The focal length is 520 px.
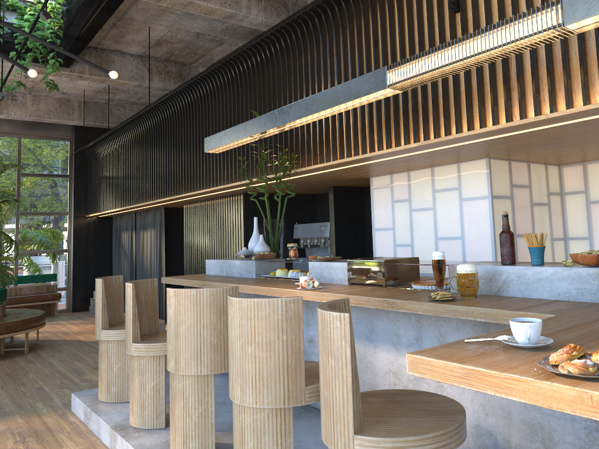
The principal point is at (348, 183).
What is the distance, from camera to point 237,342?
240cm

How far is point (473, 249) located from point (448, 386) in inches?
79.8

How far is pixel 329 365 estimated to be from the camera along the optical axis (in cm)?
185

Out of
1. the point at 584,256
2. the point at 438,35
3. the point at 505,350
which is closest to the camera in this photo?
the point at 505,350

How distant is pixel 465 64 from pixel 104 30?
6.30 meters

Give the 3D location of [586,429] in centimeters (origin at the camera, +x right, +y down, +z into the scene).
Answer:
(104, 108, 227)

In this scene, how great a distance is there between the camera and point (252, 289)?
3753 mm

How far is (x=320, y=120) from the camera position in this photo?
4.91 metres

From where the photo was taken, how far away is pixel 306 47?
514 centimetres

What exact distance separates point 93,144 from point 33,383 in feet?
21.1

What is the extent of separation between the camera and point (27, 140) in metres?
11.0

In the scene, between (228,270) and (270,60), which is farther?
(270,60)

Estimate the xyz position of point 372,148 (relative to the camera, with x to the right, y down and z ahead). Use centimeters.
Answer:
(20, -29, 433)

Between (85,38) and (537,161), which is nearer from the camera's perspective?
(537,161)

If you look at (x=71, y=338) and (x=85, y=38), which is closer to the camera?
(x=85, y=38)

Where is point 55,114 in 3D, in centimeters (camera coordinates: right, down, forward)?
(-600, -140, 1061)

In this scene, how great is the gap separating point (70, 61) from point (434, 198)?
18.8 feet

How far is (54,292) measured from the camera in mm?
10780

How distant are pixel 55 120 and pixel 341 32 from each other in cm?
840

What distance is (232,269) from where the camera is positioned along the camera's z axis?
4857mm

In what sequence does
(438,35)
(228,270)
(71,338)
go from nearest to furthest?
1. (438,35)
2. (228,270)
3. (71,338)

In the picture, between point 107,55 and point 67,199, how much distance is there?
15.3 ft

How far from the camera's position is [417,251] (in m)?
5.26
